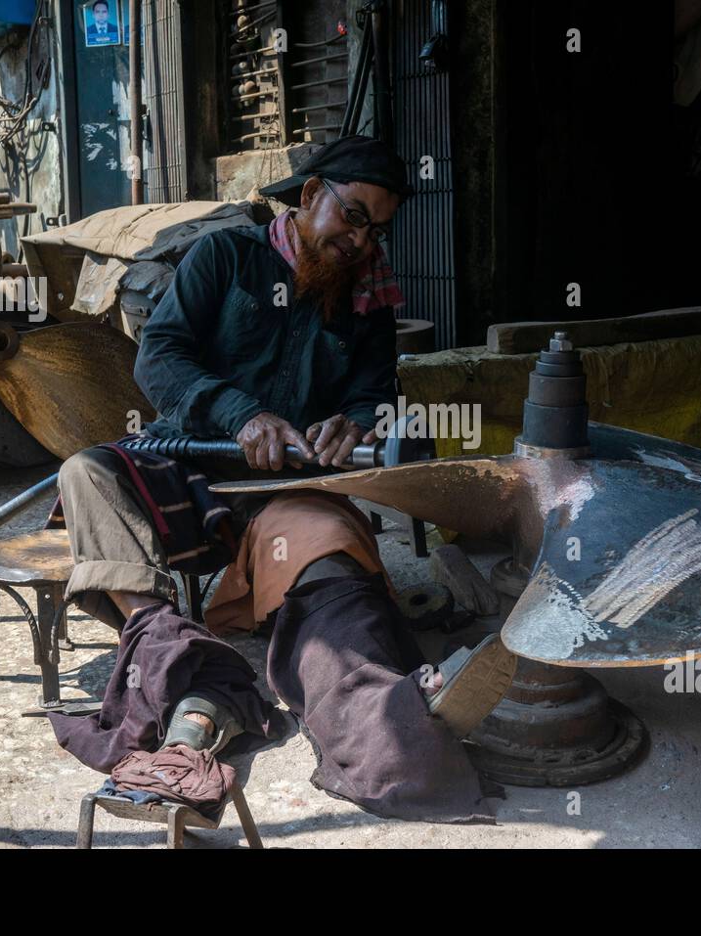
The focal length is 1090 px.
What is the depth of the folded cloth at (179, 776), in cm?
219.1
